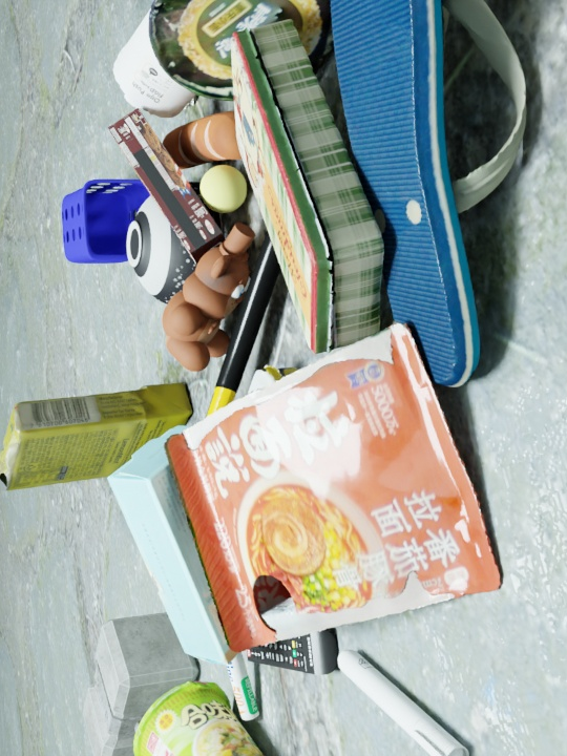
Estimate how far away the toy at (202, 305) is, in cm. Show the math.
Edge pixels: (236, 222), (189, 371)
True size ≈ 13.3 cm
Size in the image = √((236 - 189)² + (371 - 222)²) = 156 px
Focal length ≈ 960 px
Depth = focal length · true size / size in the image = 960 · 13.3 / 156 = 81.8 cm
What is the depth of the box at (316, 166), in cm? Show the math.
Edge pixels: (253, 29), (362, 339)
True size ≈ 21.7 cm
Size in the image = √((362 - 253)² + (339 - 29)²) = 329 px
Depth = focal length · true size / size in the image = 960 · 21.7 / 329 = 63.3 cm
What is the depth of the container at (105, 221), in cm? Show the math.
Edge pixels: (64, 197), (148, 196)
True size ≈ 9.2 cm
Size in the image = √((148 - 64)² + (197 - 196)²) = 84 px
Depth = focal length · true size / size in the image = 960 · 9.2 / 84 = 105.1 cm
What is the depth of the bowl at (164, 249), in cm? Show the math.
Edge pixels: (132, 218), (179, 290)
True size ≈ 8.1 cm
Size in the image = √((179 - 132)² + (290 - 218)²) = 86 px
Depth = focal length · true size / size in the image = 960 · 8.1 / 86 = 90.4 cm
